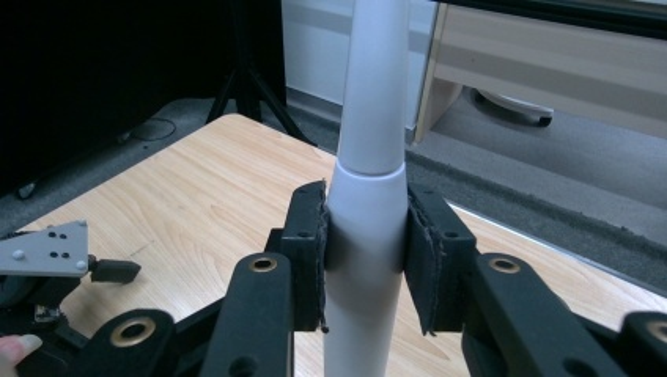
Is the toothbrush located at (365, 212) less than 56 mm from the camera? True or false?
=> false
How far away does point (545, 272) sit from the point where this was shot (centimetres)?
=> 37.4 cm
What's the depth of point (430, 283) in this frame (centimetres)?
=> 7.7 cm
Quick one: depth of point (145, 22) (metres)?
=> 1.348 m
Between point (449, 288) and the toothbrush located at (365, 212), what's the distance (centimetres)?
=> 2.5 cm
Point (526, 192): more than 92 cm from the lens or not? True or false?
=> true
